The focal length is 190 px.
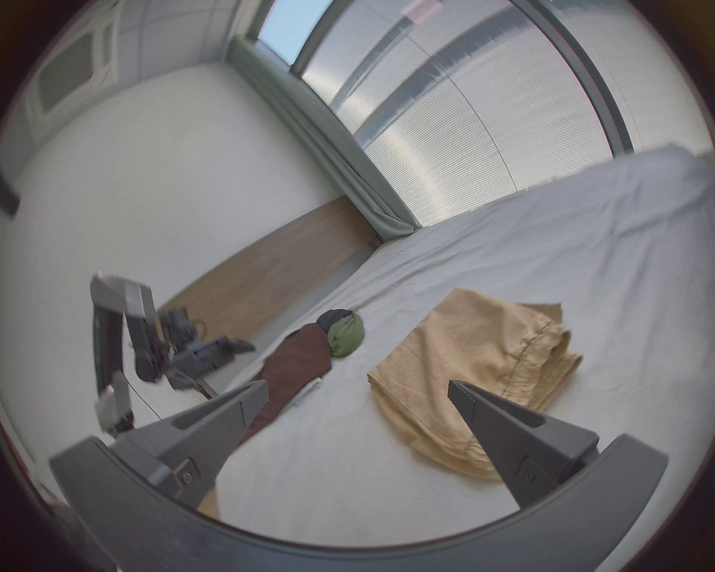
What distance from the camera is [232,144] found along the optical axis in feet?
3.19

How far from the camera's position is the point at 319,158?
1192 mm

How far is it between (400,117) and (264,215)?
1010mm

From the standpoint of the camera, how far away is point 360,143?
114.3cm

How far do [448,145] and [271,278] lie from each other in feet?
4.00

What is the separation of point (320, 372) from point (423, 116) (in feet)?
4.34

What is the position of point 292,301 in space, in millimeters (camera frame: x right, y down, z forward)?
(-349, 76, 1020)

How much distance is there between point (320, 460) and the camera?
0.23m

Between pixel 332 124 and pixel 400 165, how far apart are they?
53.4 centimetres

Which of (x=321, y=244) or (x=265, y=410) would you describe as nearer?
(x=265, y=410)

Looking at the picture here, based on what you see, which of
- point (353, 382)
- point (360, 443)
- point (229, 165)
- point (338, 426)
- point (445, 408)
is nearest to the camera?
point (445, 408)

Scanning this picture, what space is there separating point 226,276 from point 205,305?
17.8 centimetres

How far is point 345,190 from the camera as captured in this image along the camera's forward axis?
48.64 inches

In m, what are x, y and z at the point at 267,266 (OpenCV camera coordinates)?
(-0.480, -0.109, 0.980)

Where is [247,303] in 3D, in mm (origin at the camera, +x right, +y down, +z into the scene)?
(-544, 83, 887)

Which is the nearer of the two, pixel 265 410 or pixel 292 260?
pixel 265 410

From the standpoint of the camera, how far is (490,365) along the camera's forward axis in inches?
7.27

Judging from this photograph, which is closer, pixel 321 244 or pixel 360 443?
pixel 360 443

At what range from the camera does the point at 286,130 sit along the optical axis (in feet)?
4.01

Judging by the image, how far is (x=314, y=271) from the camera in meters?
1.12

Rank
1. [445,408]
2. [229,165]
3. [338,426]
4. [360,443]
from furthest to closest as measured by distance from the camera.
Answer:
[229,165], [338,426], [360,443], [445,408]

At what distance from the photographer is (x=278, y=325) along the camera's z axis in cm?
96.6

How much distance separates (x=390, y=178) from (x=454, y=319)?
116.9 cm
